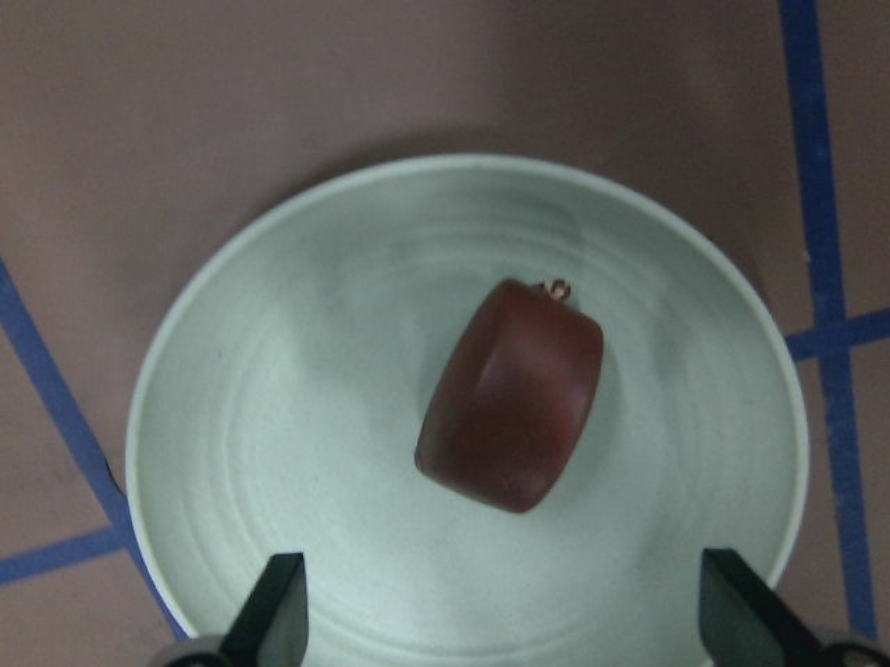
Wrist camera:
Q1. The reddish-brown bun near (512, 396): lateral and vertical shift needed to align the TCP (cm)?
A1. Right: 0.4 cm, up: 4.1 cm.

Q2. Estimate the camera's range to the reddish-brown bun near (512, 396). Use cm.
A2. Approx. 16.5 cm.

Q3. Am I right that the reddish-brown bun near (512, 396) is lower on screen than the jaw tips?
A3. No.

